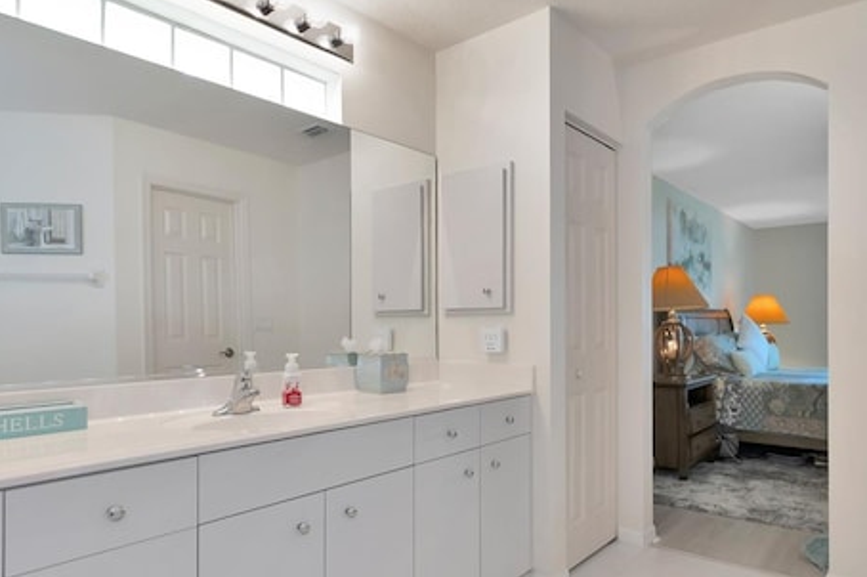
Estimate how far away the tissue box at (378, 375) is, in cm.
234.0
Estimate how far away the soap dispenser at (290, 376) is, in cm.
205.1
